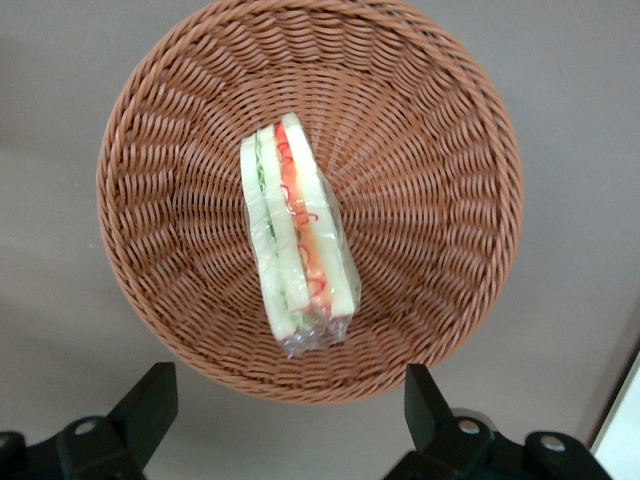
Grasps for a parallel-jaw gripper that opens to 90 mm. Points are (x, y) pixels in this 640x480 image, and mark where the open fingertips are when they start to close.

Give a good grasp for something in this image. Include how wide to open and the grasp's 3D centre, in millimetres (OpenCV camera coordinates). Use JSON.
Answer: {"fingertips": [[250, 317], [377, 258]], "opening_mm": 84, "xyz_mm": [-6, 26, 228]}

